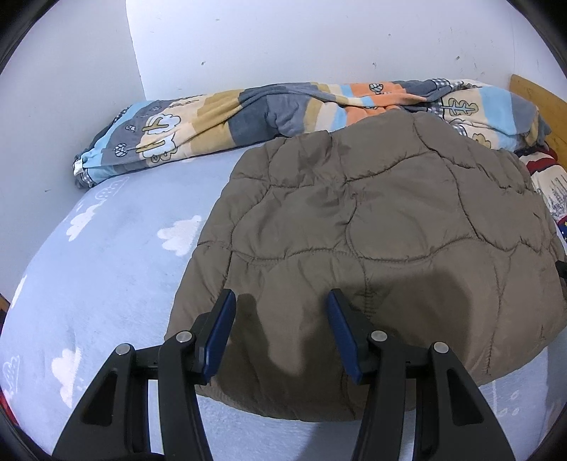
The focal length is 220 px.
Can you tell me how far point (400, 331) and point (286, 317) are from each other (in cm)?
6.8

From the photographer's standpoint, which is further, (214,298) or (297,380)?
(214,298)

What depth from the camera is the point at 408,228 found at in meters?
0.134

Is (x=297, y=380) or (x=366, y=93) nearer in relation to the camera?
(x=297, y=380)

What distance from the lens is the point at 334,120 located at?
0.419 meters

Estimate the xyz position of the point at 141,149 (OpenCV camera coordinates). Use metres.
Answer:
(-0.384, -0.242, 0.470)

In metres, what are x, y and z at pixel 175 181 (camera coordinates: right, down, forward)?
(-0.237, -0.125, 0.431)

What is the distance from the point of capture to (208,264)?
0.542 ft

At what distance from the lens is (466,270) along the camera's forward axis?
3.84 inches

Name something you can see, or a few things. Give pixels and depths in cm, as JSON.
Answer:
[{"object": "brown quilted jacket", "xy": [372, 231], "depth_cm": 14.6}, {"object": "light blue bed sheet", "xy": [106, 266], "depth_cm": 27.3}, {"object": "crumpled patterned blanket", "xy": [247, 113], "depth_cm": 44.6}]

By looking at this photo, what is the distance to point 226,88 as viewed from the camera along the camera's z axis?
781 millimetres

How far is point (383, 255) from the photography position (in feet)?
0.427

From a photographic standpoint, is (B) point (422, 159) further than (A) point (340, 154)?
No

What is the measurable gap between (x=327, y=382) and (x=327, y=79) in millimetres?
978

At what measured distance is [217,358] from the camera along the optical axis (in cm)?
7.5

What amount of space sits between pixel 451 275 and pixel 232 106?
52.6 cm

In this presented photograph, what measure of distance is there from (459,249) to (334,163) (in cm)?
14.2

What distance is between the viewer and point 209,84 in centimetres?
76.3
